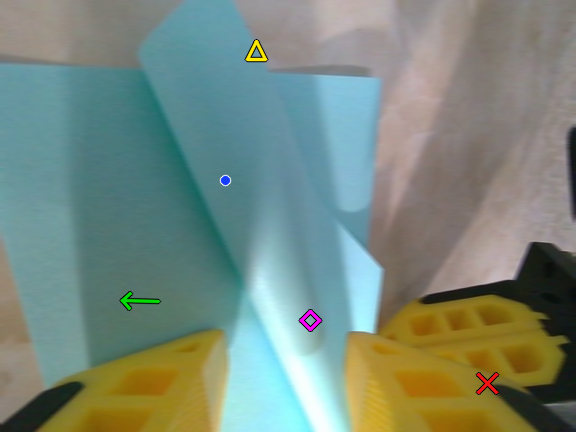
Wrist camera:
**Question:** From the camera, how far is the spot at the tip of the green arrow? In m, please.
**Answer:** 0.074 metres

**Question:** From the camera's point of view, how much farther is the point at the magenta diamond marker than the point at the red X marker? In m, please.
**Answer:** 0.026 metres

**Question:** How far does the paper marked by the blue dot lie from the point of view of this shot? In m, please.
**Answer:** 0.071 metres

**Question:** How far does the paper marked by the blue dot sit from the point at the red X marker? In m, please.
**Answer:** 0.063 metres

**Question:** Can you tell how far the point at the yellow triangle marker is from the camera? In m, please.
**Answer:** 0.068 metres

